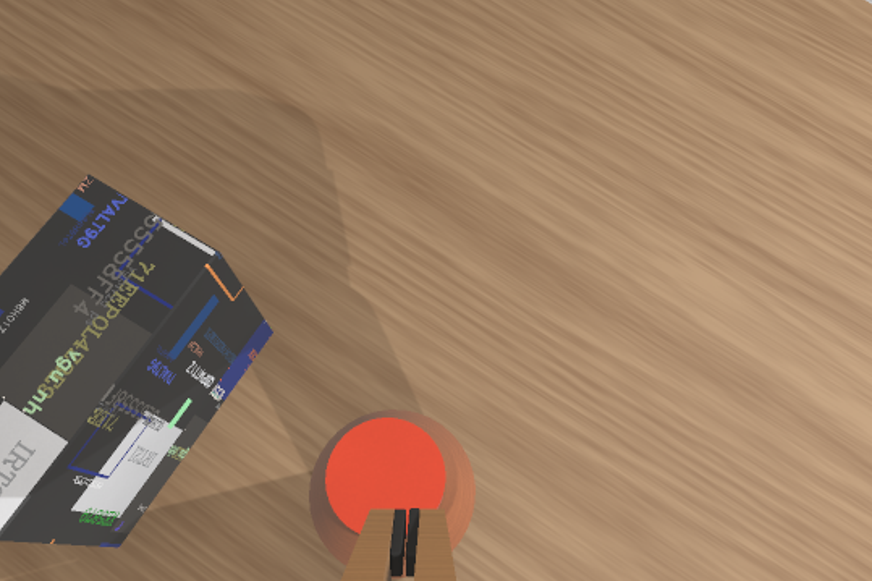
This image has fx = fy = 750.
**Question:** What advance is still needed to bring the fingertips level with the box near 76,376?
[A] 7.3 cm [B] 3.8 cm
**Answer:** [A]

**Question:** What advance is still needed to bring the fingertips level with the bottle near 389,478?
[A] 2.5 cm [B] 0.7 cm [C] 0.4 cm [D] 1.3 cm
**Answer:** [A]

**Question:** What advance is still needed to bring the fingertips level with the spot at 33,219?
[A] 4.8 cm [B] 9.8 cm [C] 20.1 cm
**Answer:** [C]

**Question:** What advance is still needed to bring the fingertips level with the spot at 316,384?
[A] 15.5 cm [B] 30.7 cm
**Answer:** [A]

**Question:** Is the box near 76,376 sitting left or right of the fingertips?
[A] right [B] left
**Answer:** [B]

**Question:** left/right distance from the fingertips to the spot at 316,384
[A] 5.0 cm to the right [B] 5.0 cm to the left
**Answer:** [B]

